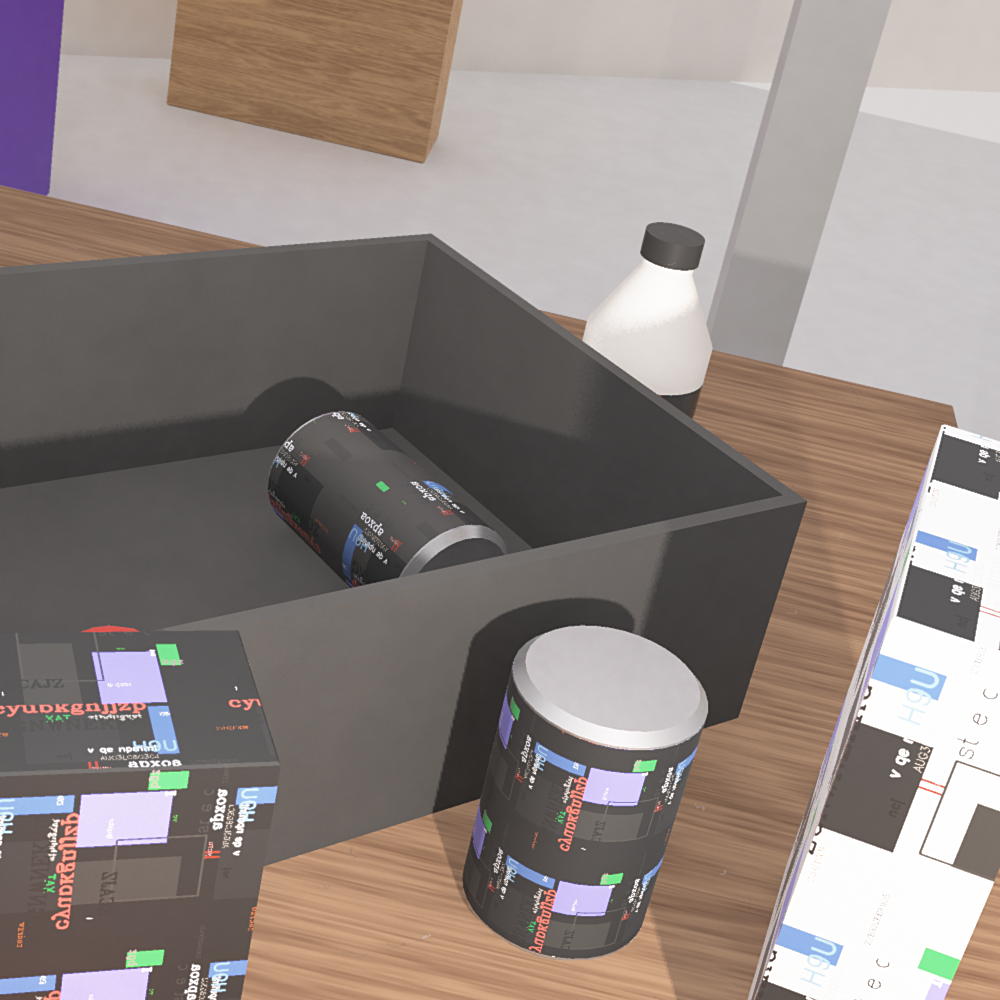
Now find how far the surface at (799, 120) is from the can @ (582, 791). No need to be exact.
Roughly 164 centimeters in a straight line.
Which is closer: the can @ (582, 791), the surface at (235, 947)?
Pretty sure it's the surface at (235, 947).
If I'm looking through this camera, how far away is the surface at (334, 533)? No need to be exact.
Maybe 85 centimeters.
